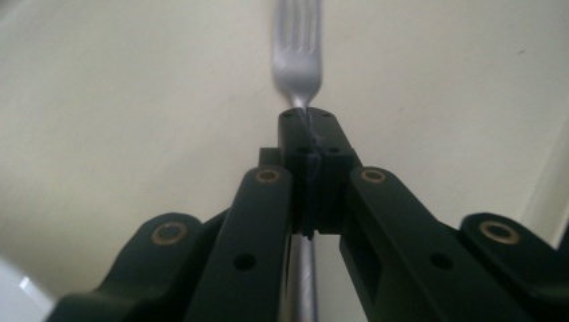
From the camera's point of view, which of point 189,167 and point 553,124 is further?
point 553,124

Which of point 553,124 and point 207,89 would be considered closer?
point 207,89

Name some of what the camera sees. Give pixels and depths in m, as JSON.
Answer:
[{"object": "tines", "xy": [295, 57], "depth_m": 0.139}, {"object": "handle", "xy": [305, 282], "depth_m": 0.108}]

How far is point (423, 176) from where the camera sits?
0.472 feet

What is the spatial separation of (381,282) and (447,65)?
13.7cm

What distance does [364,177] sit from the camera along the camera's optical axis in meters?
0.081

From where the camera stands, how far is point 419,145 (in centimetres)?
14.5

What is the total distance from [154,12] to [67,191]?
0.084 m

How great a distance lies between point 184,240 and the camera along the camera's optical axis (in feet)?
0.202

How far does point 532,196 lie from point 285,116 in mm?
144

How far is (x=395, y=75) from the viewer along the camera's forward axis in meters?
0.148

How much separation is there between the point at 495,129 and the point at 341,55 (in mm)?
93

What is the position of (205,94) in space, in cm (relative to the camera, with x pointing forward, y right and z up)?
(12.8, -3.5, 2.9)

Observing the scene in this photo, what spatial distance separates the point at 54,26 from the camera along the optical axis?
0.121 metres

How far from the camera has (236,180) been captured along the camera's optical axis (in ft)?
0.414

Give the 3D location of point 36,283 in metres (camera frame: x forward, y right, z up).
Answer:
(0.107, -0.092, -0.046)

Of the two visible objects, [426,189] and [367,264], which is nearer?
[367,264]

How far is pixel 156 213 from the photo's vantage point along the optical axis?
11.8 centimetres
